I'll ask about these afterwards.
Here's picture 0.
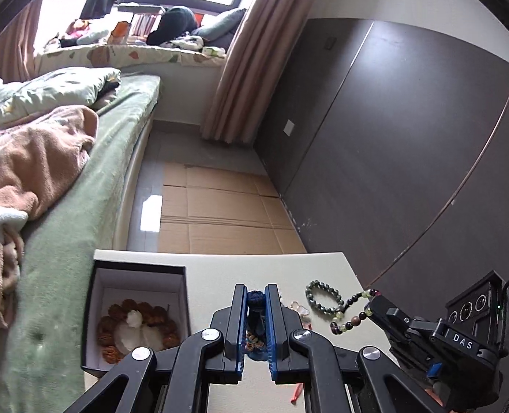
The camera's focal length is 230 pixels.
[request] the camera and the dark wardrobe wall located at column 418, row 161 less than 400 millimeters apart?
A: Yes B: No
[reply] B
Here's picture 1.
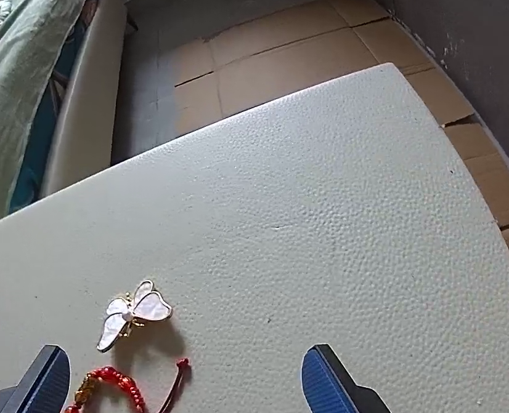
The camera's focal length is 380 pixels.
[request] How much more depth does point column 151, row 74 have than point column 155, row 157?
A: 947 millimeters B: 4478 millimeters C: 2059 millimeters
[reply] A
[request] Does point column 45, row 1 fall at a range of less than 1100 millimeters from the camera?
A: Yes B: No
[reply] A
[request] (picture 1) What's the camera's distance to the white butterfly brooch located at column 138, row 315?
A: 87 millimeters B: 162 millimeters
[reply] B
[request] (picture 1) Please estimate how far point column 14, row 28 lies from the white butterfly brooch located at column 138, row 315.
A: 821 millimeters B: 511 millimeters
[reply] A
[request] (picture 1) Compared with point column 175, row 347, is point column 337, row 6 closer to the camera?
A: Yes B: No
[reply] B
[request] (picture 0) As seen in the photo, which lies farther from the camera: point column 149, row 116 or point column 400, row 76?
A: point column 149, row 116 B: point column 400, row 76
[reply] A
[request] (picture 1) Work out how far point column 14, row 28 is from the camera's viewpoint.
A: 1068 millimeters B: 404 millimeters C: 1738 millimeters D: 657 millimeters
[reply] D
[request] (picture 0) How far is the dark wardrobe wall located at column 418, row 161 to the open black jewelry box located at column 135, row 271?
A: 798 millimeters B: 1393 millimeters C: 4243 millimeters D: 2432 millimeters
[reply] A
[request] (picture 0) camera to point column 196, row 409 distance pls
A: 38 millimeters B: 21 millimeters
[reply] A
